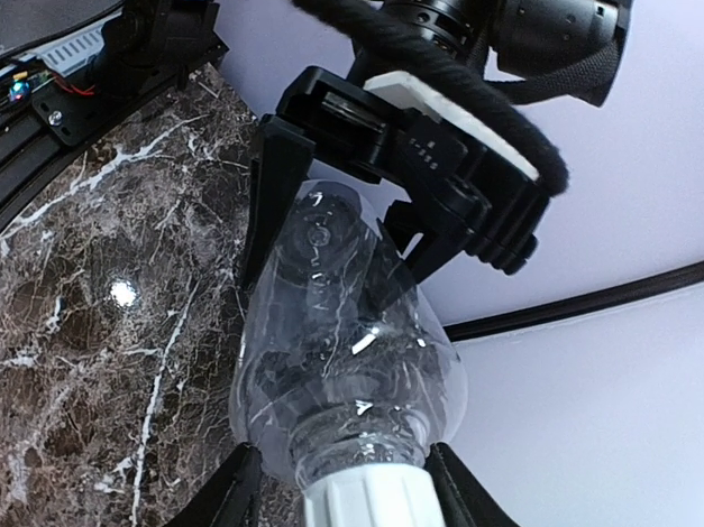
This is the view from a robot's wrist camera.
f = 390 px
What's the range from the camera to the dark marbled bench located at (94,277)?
0.289 meters.
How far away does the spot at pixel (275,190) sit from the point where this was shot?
0.149 meters.
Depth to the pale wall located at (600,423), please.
0.519 meters.
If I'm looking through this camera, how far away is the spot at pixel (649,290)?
0.592 meters.
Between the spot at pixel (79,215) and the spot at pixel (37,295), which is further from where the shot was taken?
The spot at pixel (79,215).
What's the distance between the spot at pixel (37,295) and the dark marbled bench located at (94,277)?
0.057 meters.
